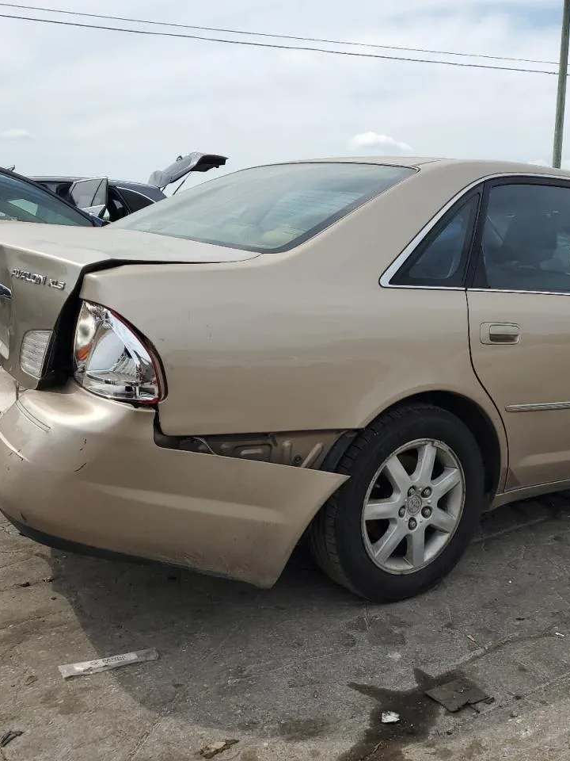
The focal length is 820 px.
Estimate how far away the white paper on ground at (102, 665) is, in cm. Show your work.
Edge pixels: (60, 673), (159, 654)
Real size ≈ 29.8 cm
Size in the image = √((159 - 60)² + (673 - 654)²) = 101 px
Depth = focal length × real size / size in the image = 820 × 29.8 / 101 = 241.9 cm
